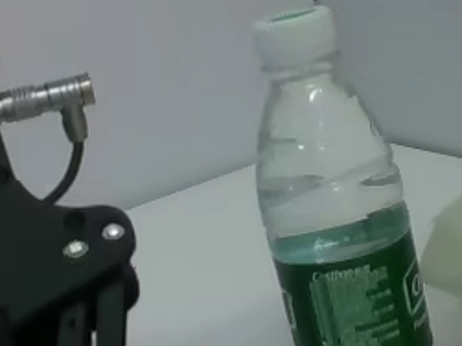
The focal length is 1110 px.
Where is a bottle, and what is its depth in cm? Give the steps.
Position in the image: (328, 175)
Endpoints: (267, 236), (405, 209)
Size in the image = √((405 - 267)² + (236 - 209)²) = 141 px
Actual size ≈ 5.7 cm
Depth = focal length · actual size / size in the image = 1110 · 5.7 / 141 = 44.9 cm
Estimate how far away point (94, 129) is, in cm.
88.8
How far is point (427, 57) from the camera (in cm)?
83.0
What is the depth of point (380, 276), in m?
0.448
